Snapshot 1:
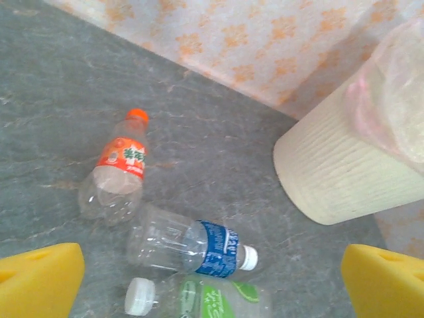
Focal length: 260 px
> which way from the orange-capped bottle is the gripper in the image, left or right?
right
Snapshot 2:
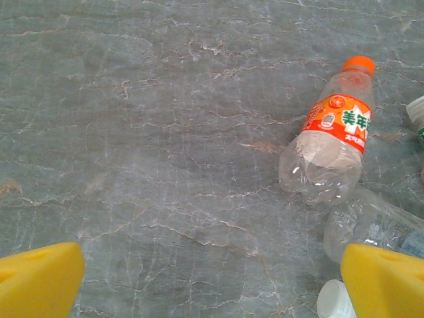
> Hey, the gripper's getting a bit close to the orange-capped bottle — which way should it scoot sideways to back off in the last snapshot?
left
